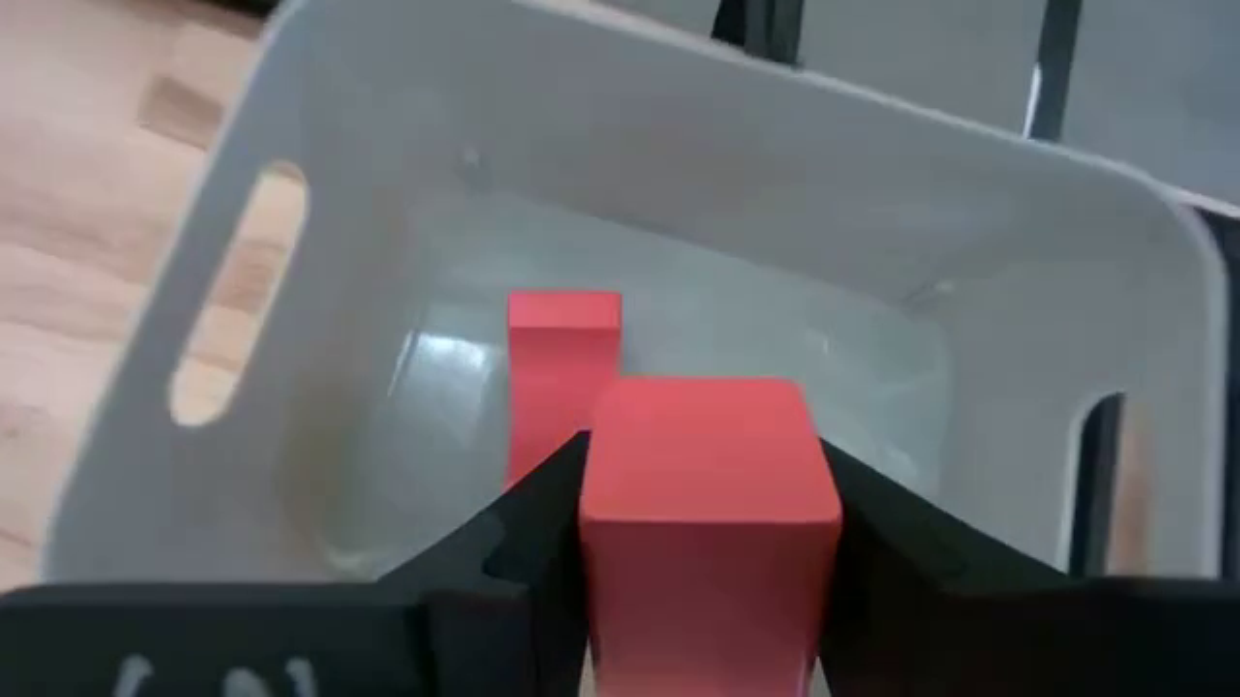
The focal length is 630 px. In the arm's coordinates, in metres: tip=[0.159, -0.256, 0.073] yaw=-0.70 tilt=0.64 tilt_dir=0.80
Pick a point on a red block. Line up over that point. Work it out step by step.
Red block: pixel (708, 492)
Going straight down, the gripper lands at: (688, 459)
Gap right in the picture ≈ -0.003 m
Gap up in the picture ≈ -0.008 m
Picture right, in the arm's axes = (cos(yaw), sin(yaw)) = (cos(-0.70), sin(-0.70)) = (0.765, -0.644)
Picture up, in the arm's axes = (-sin(yaw), cos(yaw)) = (0.644, 0.765)
Move = gap right × picture right + gap up × picture up = -0.003 × (0.765, -0.644) + (-0.008) × (0.644, 0.765) = (-0.007, -0.004) m
New position = tip + move = (0.159, -0.256) + (-0.007, -0.004) = (0.152, -0.260) m
Length of the move = √((-0.007)² + (-0.004)²) = 0.008 m
Lined up before the move (within 0.02 m)? 0.008 < 0.02, so yes
